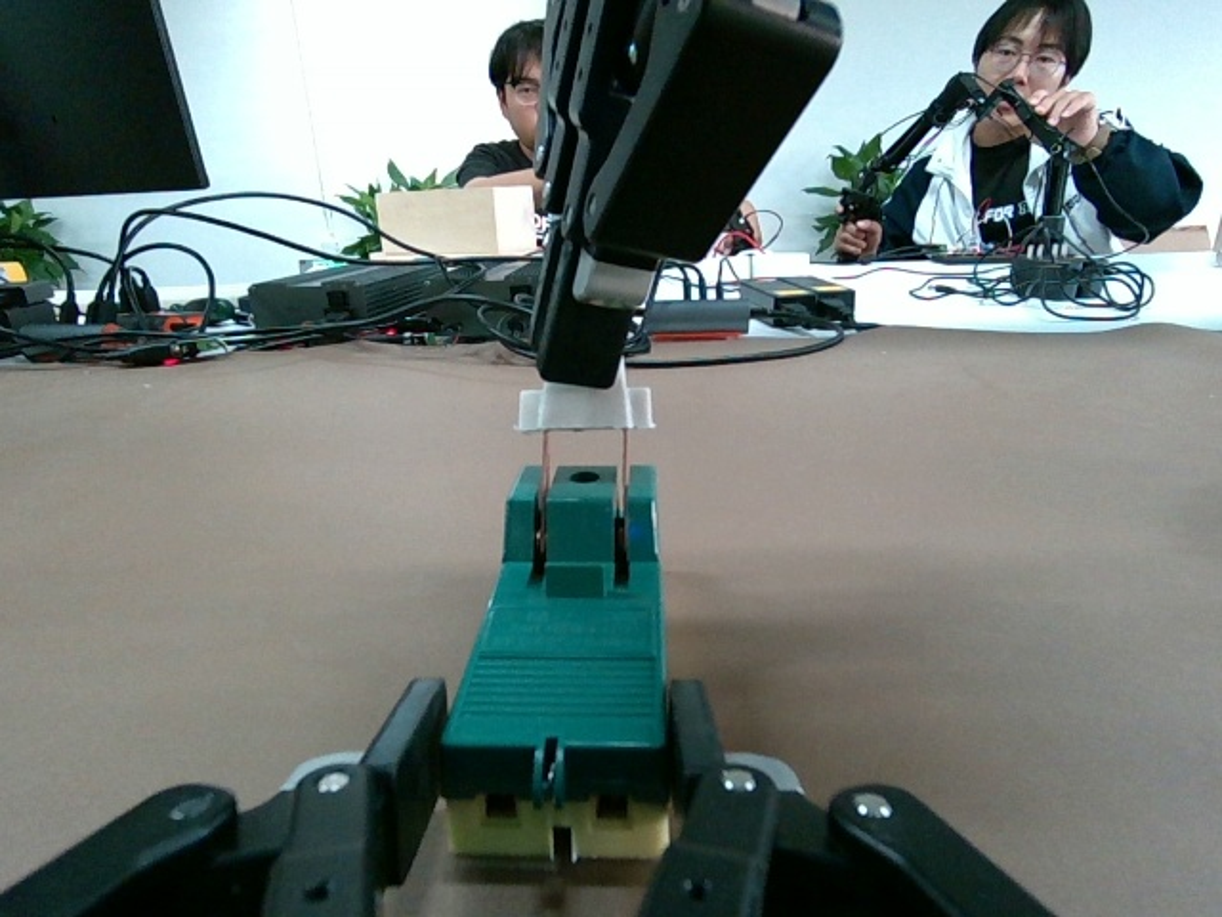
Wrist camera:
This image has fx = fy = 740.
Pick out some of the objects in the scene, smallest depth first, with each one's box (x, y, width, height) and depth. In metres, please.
- black monitor: [0, 0, 208, 199]; 0.737 m
- cardboard box: [376, 185, 161, 75]; 1.115 m

